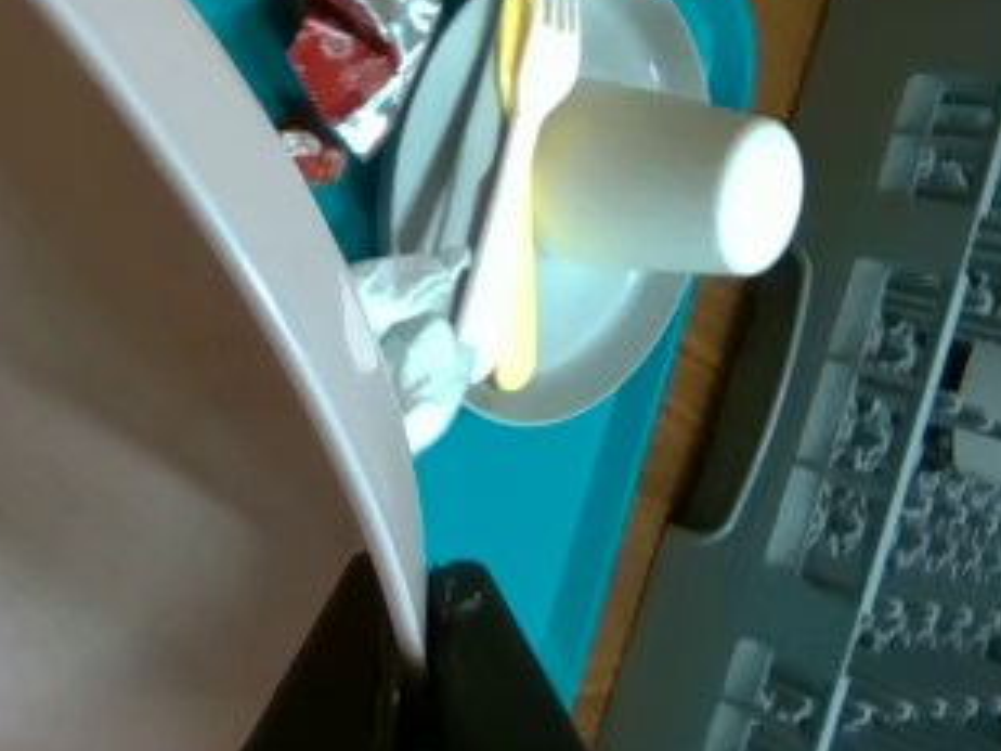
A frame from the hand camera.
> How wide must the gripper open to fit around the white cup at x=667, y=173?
2.5 inches
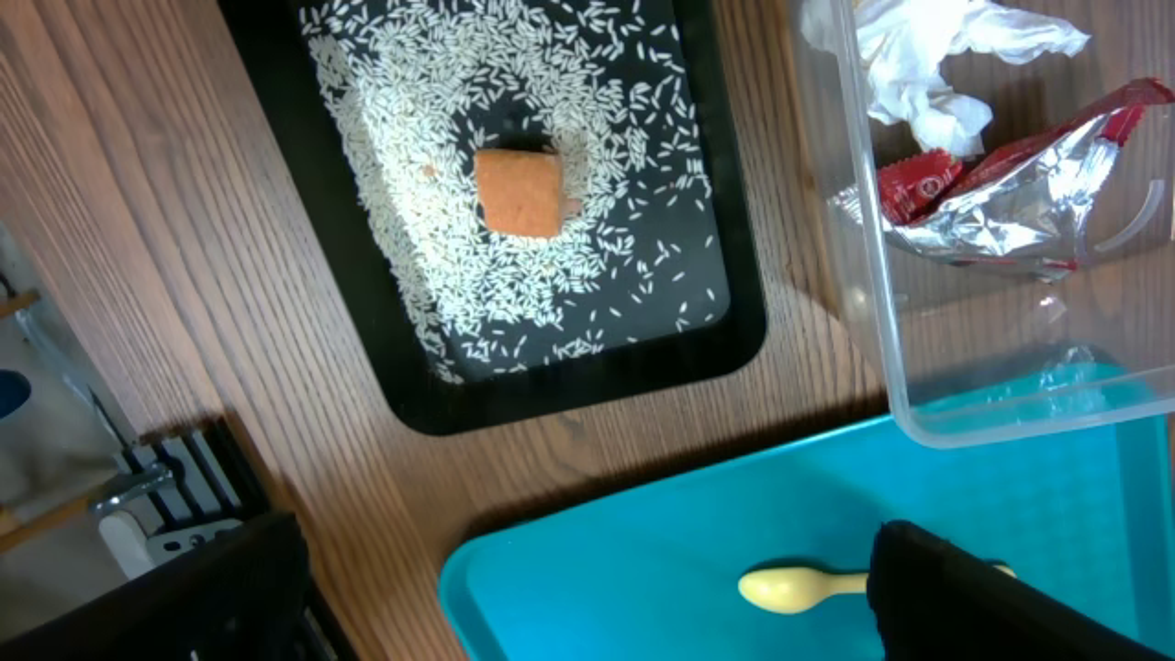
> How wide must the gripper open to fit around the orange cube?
1.4 inches
